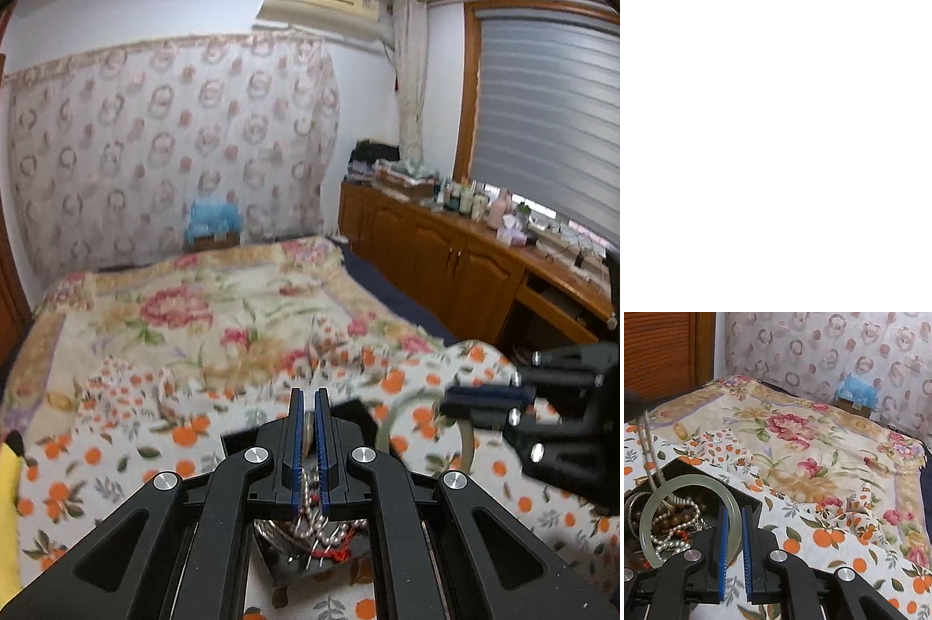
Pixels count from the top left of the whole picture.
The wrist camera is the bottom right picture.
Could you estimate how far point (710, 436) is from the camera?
851mm

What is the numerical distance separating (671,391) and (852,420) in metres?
1.080

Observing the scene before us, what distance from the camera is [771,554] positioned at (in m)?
0.082

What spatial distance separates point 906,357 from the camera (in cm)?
146.6

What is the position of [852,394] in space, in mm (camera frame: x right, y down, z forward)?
(670, -609, 1773)

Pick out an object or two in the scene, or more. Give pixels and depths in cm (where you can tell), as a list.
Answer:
- jade bangle [654,503]
- bed [807,447]: 95.4 cm
- pearl necklace [649,451]
- black box [679,503]

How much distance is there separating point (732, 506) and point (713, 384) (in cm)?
128.8

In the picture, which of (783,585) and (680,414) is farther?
(680,414)

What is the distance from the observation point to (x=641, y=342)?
76.2cm

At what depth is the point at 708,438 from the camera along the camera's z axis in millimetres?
831

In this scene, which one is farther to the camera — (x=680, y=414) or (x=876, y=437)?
(x=876, y=437)

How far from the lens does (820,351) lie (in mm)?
1744

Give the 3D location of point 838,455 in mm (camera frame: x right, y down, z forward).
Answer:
(269, -42, 946)

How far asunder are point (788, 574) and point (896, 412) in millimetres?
2042

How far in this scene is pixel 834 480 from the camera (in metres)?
0.804

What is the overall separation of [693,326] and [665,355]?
0.261 meters

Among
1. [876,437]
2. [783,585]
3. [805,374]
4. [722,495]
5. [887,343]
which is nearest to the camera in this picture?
[783,585]

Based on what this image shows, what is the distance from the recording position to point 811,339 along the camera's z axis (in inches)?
67.01
